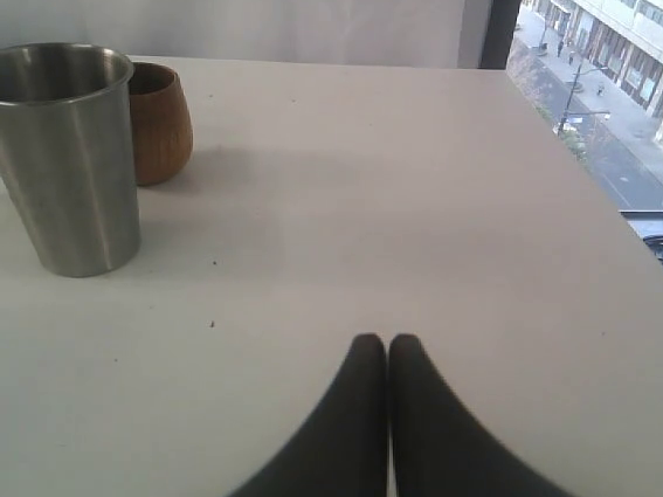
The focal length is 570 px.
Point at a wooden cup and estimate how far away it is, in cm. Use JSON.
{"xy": [160, 122], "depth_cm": 45.2}
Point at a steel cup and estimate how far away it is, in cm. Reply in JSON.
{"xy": [71, 159], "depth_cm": 33.3}
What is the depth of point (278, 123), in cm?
61.9
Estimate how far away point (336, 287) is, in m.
0.408
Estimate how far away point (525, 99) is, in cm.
75.7
